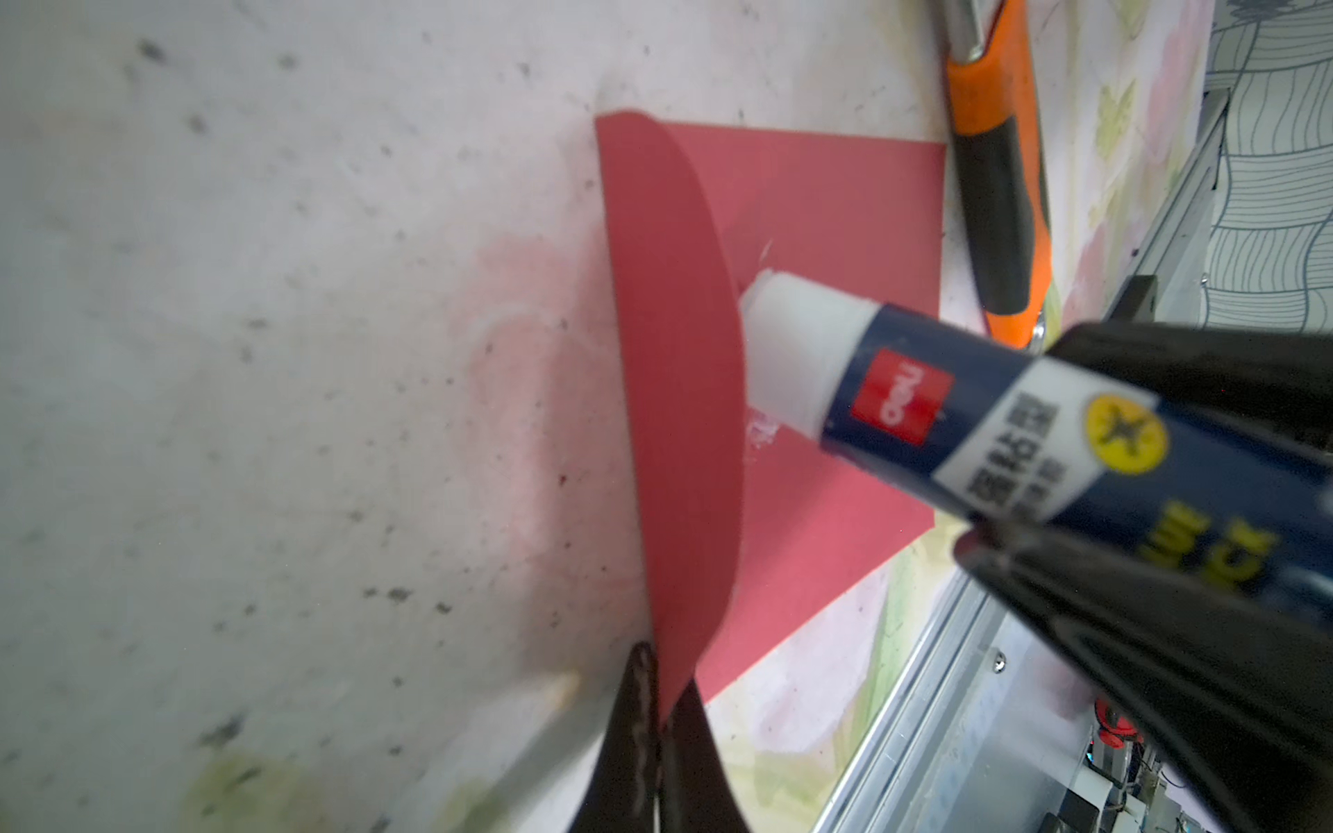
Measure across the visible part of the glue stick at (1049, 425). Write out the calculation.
Actual size ~ 2.0 cm
Endpoints: (1019, 520), (1069, 364)
Size in pixels = sqrt((1069 - 1019)**2 + (520 - 364)**2) = 164 px
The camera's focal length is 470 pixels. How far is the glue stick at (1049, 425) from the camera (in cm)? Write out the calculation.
Distance from the camera = focal length * actual size / size in pixels = 470 * 2.0 / 164 = 5.7 cm
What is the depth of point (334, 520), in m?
0.060
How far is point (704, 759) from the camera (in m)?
0.066
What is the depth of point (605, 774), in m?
0.064
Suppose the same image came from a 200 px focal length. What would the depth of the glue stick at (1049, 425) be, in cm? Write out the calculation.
Distance from the camera = focal length * actual size / size in pixels = 200 * 2.0 / 164 = 2.4 cm
